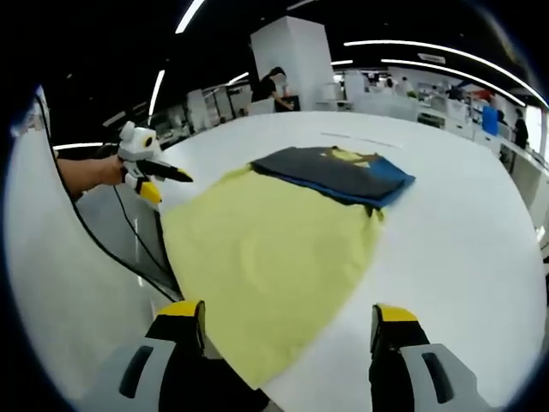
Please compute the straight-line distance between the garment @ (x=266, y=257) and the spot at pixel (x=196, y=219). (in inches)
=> 6.5 in
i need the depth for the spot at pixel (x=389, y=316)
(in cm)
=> 7.8 cm
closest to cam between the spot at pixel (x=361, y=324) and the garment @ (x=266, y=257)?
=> the spot at pixel (x=361, y=324)
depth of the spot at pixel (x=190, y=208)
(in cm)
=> 32.7 cm
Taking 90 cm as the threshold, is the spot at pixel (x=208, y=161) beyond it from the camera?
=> nope
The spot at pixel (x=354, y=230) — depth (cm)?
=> 19.9 cm
